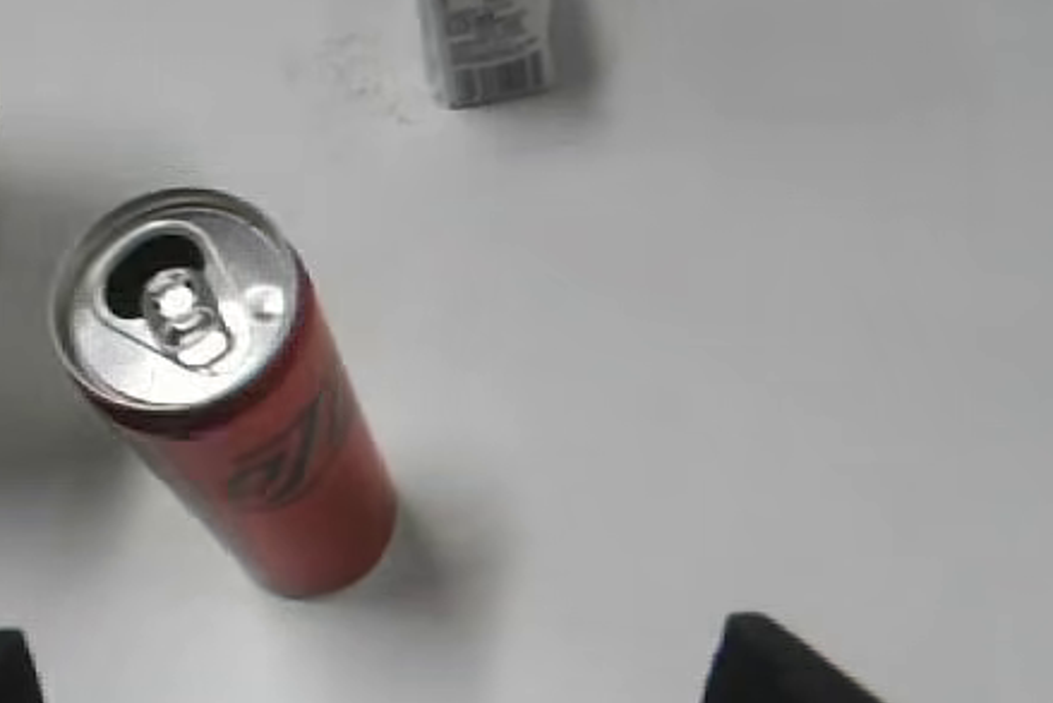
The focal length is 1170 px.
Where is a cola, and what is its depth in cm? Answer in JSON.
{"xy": [250, 397], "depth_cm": 26.6}
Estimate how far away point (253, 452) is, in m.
0.28
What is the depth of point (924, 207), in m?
0.40
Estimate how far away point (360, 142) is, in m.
0.45
